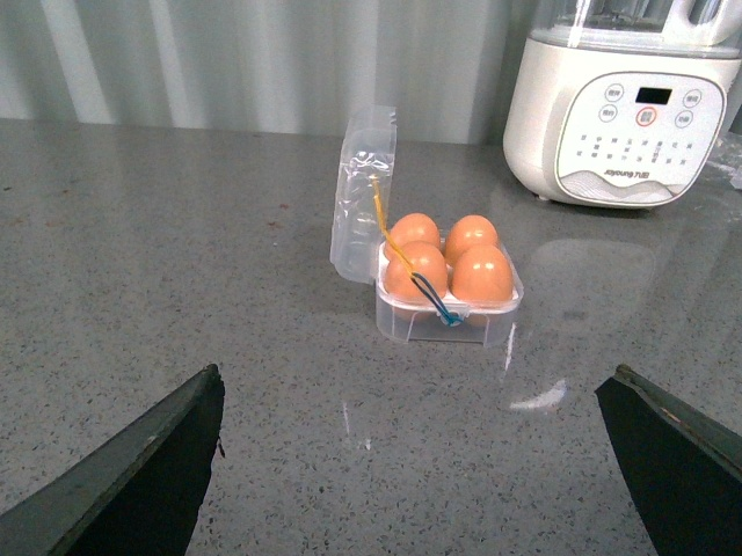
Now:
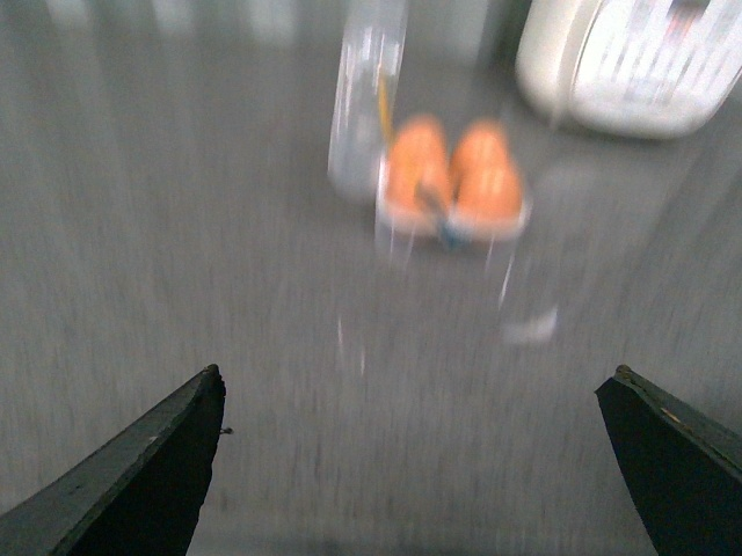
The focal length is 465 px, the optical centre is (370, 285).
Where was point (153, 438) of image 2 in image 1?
on the gripper
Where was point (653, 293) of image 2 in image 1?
hidden
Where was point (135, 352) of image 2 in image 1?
hidden
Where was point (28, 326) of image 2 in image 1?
hidden
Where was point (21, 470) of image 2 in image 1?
out of view
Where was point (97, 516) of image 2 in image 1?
on the gripper
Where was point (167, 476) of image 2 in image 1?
on the gripper
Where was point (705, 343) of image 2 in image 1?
hidden
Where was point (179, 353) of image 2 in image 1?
hidden
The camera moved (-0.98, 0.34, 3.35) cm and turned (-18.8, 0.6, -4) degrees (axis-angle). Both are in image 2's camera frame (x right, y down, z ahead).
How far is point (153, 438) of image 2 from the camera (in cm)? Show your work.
Same point in image 1: it moves with the camera, so can't triangulate
Estimated depth ~ 7.5 cm
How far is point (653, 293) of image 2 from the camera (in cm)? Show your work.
Same point in image 1: hidden, so can't triangulate
Estimated depth ~ 25.0 cm
